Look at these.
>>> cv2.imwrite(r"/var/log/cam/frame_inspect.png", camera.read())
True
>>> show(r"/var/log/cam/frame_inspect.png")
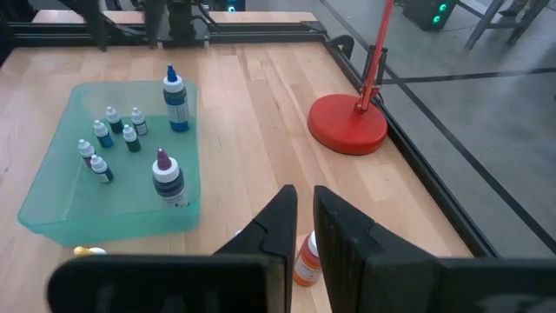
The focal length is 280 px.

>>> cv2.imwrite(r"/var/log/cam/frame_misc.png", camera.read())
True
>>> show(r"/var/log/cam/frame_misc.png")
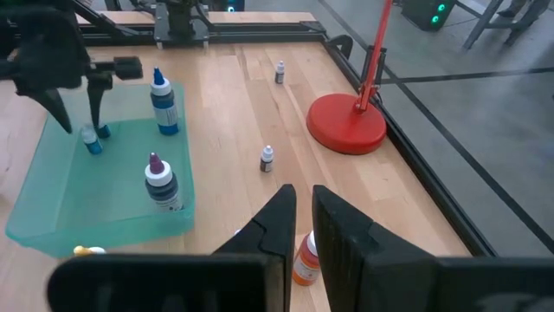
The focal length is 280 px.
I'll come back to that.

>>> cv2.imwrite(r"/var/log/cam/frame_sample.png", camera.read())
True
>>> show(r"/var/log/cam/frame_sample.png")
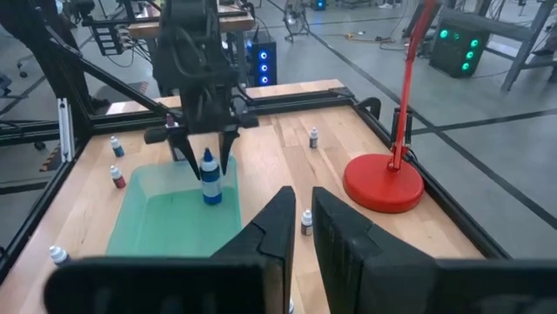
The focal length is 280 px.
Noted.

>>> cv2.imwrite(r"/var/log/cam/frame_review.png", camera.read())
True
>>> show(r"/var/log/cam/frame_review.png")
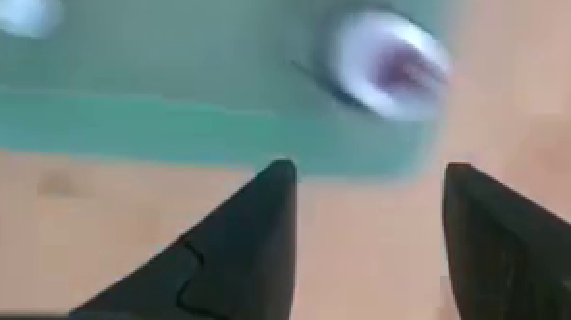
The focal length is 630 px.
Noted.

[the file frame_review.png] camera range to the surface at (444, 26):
264mm.
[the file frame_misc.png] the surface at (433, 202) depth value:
441mm.
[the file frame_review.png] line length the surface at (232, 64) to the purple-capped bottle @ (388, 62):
100mm.
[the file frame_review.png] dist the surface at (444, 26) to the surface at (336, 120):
62mm.
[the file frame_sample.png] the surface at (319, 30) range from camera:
5028mm.
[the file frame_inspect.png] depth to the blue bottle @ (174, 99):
434mm.
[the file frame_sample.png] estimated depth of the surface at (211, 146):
677mm.
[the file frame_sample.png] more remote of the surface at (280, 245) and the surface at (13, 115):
The surface at (13, 115).
